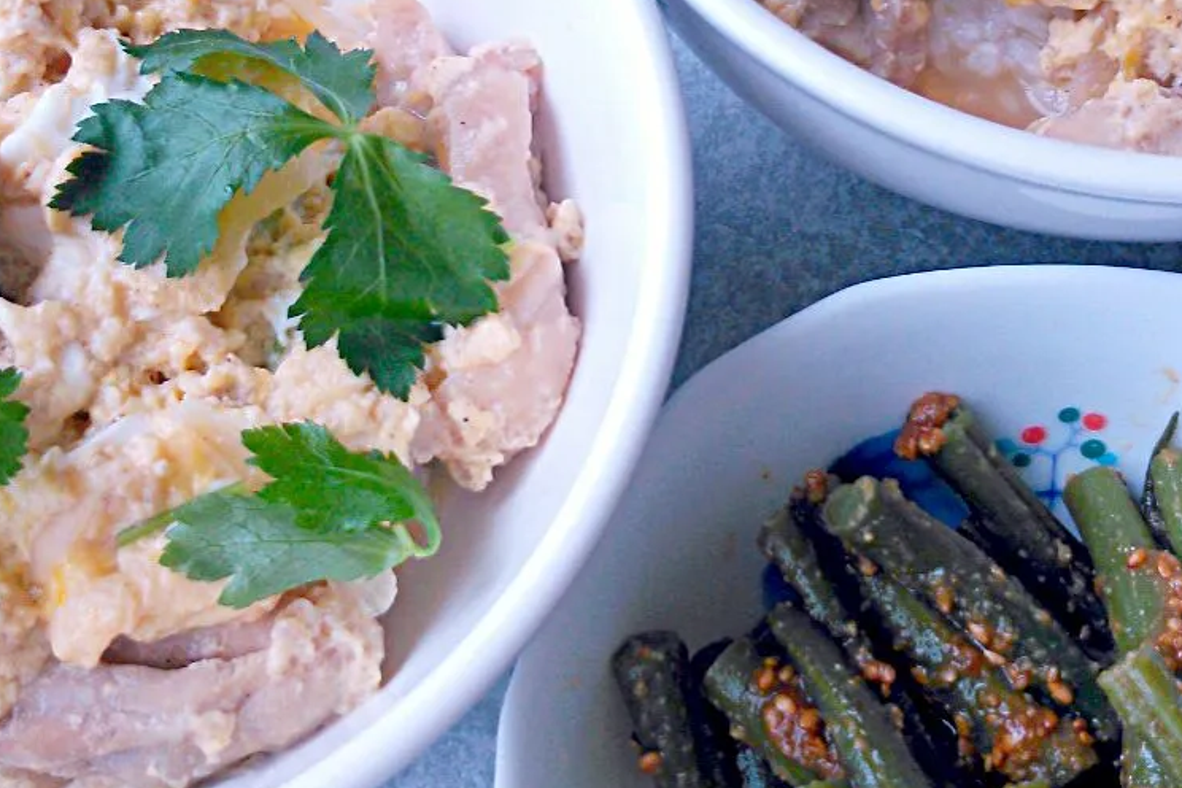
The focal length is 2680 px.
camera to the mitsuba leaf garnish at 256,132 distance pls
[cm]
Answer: 28.0 centimeters
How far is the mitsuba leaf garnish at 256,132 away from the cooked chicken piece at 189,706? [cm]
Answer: 6.0 centimeters
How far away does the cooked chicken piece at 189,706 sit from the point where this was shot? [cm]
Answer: 27.8 centimeters
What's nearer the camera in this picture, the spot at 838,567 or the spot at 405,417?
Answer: the spot at 405,417
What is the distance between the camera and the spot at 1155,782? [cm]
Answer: 30.7 centimeters
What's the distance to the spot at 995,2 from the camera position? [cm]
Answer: 30.7 centimeters
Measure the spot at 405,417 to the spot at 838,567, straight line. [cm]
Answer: 6.9 centimeters
